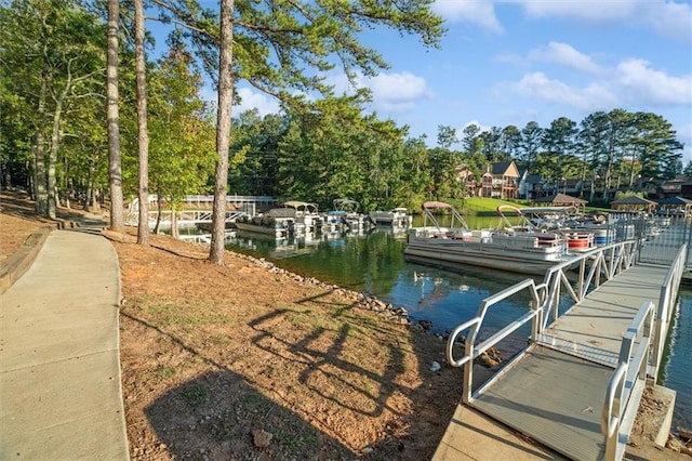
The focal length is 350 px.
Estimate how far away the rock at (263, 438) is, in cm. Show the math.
Edge pixels: (251, 438), (273, 438)
Physical span ≈ 17.7 cm
Span in the image = 273 − 251 = 22 px
Depth = focal length × physical span / span in the image = 350 × 17.7 / 22 = 281.6 cm
